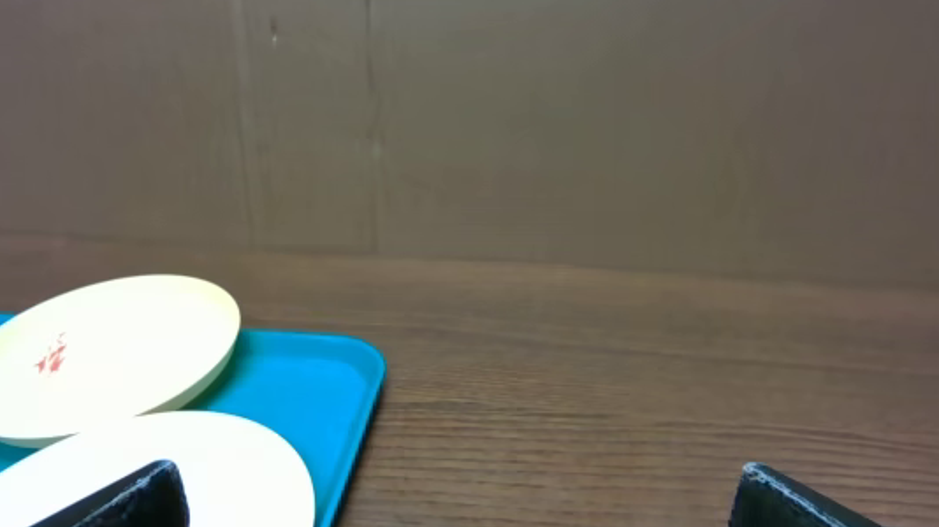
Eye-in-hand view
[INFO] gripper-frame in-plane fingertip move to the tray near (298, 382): left by 118 mm; down by 169 mm
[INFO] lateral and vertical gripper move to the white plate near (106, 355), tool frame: left by 273 mm; down by 162 mm
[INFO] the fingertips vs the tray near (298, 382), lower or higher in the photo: lower
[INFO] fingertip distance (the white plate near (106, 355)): 438 mm
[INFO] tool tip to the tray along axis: 280 mm
